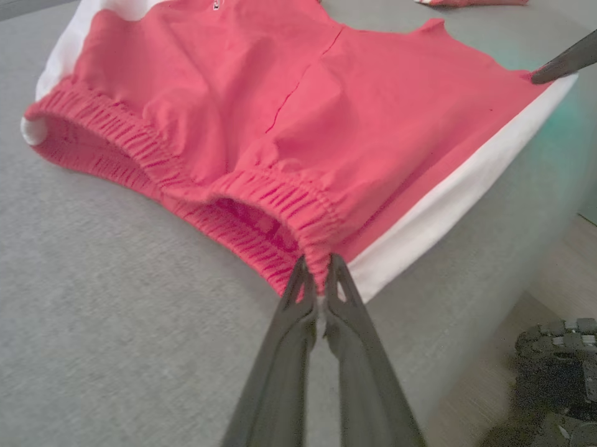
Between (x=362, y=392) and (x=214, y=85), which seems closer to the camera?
(x=362, y=392)

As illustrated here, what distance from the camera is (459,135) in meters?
0.200

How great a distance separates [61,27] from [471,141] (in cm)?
34.6

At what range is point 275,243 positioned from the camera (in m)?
0.151

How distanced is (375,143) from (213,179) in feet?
0.311

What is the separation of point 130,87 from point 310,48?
13.6cm

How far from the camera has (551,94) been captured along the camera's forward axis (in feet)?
0.712

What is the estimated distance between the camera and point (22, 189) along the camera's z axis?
168 mm

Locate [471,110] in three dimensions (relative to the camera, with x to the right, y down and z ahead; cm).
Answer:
(12.5, -8.2, 21.4)

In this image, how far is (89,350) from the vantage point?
0.434 ft

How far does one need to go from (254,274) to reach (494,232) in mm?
166

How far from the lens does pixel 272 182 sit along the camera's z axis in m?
0.123

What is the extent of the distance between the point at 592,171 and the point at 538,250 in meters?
0.125

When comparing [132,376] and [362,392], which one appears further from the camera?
[132,376]

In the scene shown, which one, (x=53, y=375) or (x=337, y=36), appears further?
(x=337, y=36)

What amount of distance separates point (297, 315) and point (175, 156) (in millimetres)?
117

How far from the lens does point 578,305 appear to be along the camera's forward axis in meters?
0.556

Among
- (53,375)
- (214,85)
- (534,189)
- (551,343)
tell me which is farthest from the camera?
(551,343)

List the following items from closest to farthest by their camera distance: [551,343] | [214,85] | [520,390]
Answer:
[214,85], [551,343], [520,390]

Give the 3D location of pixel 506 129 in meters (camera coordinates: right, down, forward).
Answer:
(0.128, -0.059, 0.179)

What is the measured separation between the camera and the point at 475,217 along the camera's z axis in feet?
0.661

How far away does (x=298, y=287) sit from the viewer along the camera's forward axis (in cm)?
8.9

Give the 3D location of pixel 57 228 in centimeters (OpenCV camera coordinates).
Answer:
(-12.1, 0.3, 15.8)
